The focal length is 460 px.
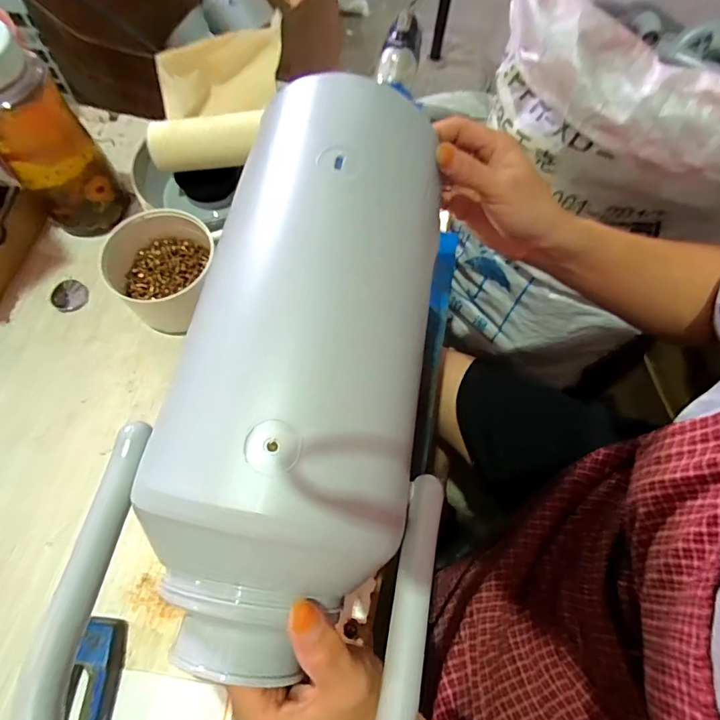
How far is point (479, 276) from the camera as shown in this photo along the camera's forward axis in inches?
26.09

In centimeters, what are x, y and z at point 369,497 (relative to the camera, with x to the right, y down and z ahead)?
(0.5, 6.8, 22.6)

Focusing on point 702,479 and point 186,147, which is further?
point 186,147

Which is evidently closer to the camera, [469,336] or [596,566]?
[596,566]

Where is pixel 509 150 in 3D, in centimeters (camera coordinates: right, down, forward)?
(11.3, -15.8, 34.5)

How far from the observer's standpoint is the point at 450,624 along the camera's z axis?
1.921 feet

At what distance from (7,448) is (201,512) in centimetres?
37.8

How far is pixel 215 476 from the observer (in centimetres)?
36.9

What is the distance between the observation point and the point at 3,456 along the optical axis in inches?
17.83

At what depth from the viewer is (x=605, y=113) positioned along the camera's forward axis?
0.408 m

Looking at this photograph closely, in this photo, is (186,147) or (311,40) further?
(311,40)

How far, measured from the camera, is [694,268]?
1.298ft

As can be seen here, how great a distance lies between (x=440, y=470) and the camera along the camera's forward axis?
2.765 feet

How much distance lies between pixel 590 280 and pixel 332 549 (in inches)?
12.70

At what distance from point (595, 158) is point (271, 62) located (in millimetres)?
369

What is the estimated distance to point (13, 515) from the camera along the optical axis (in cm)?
43.1

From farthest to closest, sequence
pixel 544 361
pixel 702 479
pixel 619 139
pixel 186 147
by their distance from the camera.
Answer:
pixel 544 361, pixel 186 147, pixel 619 139, pixel 702 479

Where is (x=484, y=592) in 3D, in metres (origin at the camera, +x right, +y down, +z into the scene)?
(0.119, 0.223, 0.440)

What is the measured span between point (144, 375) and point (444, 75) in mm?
1648

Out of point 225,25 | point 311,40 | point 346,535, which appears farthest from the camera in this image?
point 225,25

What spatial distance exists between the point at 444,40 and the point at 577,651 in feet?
6.248

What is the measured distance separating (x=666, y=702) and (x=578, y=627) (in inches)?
6.96

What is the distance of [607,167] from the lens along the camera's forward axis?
450mm
